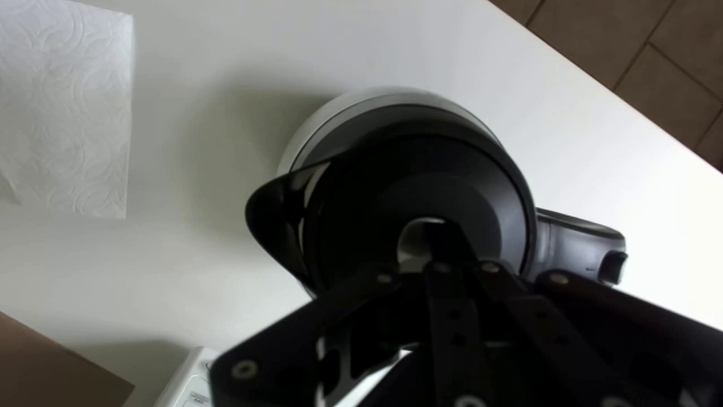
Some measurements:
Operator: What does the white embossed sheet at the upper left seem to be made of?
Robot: It seems to be made of paper, like a paper towel.
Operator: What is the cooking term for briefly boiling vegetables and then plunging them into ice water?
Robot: Blanching
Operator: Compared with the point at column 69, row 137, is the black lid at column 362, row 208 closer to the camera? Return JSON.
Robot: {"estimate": true}
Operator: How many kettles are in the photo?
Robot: There is one kettle.
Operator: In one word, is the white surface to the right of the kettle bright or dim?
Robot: Bright
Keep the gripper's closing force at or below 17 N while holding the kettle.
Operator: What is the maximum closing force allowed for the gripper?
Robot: The maximum closing force is 17 N.
